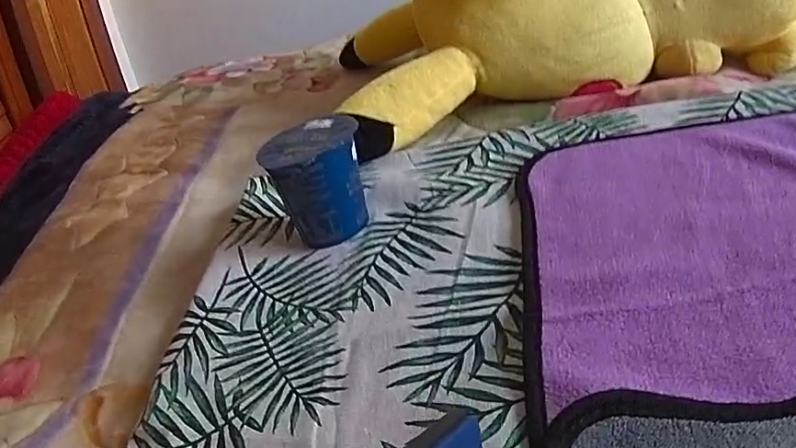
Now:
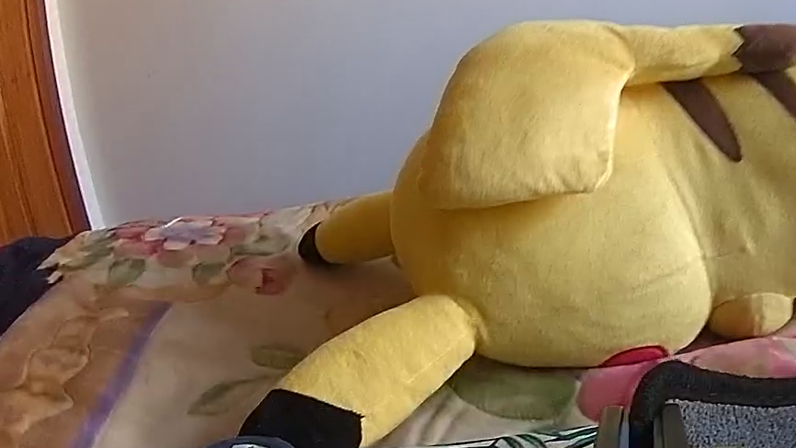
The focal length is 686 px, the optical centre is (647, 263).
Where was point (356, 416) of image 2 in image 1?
[390, 125]
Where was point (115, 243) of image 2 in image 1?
[183, 81]
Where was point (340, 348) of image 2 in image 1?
[378, 83]
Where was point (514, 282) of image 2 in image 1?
[502, 32]
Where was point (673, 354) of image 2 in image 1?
[626, 87]
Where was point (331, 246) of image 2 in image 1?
[366, 49]
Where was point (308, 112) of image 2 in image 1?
out of view
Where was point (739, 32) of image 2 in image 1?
out of view
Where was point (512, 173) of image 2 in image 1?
out of view
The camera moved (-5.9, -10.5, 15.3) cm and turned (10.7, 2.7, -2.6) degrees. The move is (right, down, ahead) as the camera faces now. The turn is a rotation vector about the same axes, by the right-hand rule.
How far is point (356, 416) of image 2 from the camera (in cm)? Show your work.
Same point in image 1: (390, 125)
Lens distortion: too large to triangulate
Depth ≈ 33.8 cm
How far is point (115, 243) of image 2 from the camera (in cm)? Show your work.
Same point in image 1: (183, 81)
Lens distortion: too large to triangulate
Depth ≈ 55.0 cm
